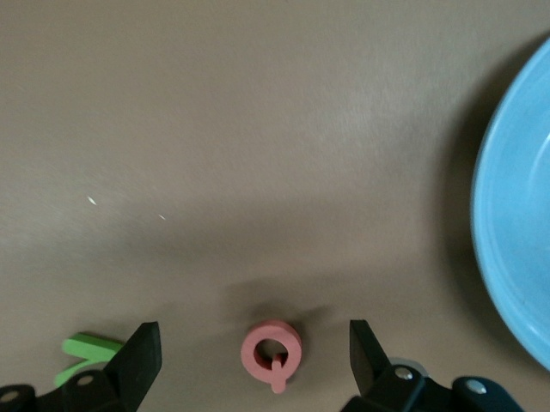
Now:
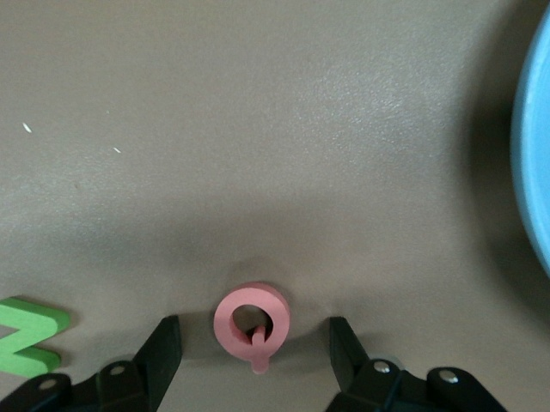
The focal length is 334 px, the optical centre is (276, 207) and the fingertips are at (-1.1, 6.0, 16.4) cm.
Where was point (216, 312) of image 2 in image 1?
[242, 345]
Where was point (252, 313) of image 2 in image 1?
[272, 347]
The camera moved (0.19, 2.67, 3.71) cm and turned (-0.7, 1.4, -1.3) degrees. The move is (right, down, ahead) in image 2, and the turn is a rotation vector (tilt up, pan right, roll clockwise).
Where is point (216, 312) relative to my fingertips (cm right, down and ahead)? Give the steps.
Same point in image 1: (242, 345)
Lens distortion: small
With the camera's turn undone = (242, 345) rotated by (0.7, -1.4, 1.3) degrees = (231, 340)
Parallax in y = 340 - 312 = 28 px
Pixels from centre = 340 - 207 = 133 px
Depth = (focal length * move down - pixels from centre * move ahead) / parallax = (334 * 2.67 - 133 * 3.71) / 28 = (891.78 - 493.43) / 28 = 398.35 / 28 = 14.2 cm
Right of the camera = (x - centre x) * depth / focal length = (216 - 276) * 14.2 / 334 = -2.6 cm
Down from the camera = (y - centre y) * depth / focal length = (312 - 207) * 14.2 / 334 = 4.5 cm
From the fingertips = (right, down, depth) - fingertips = (-2.6, 4.5, 14.2) - (-1.1, 6.0, 16.4) = (-1.5, -1.5, -2.2) cm
Between the fingers? maybe
